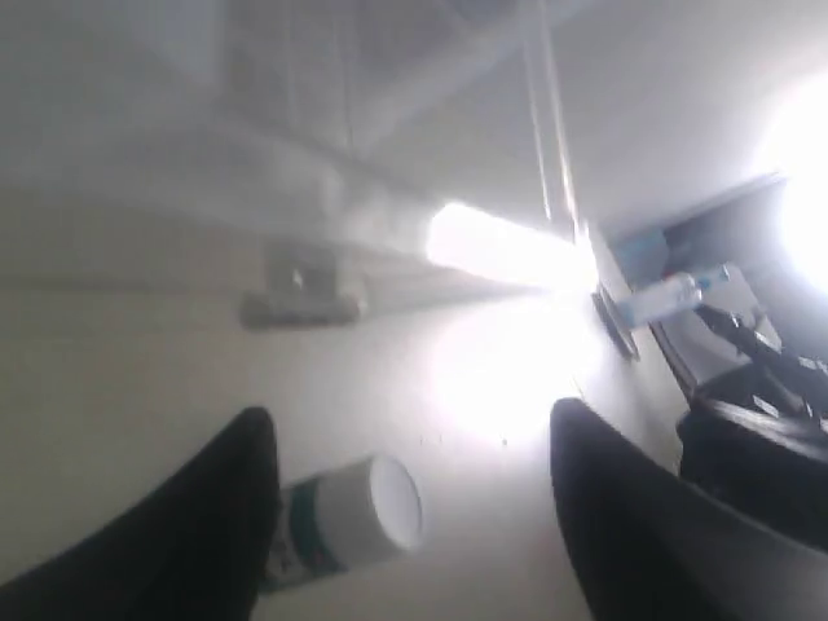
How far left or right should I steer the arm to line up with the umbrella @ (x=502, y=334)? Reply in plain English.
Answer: I don't see any umbrella in this image.
Where in the image can you see a bottle?
Answer: (x=347, y=516)
